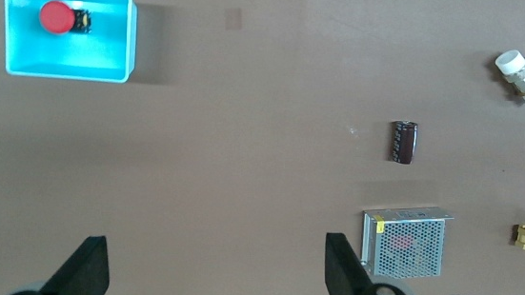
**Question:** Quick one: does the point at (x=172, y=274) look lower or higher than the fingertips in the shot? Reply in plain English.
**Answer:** The point at (x=172, y=274) is lower in the shot.

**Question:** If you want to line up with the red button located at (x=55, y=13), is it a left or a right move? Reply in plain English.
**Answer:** Confirmed: left.

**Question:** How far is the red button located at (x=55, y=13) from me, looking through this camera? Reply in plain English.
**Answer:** Close to 42.5 cm.

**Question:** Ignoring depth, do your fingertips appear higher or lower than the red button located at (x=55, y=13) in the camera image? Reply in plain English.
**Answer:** The fingertips are lower in the camera image.

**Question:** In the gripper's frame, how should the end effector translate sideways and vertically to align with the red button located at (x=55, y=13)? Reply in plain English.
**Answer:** It's 20.6 cm left and 14.4 cm up.

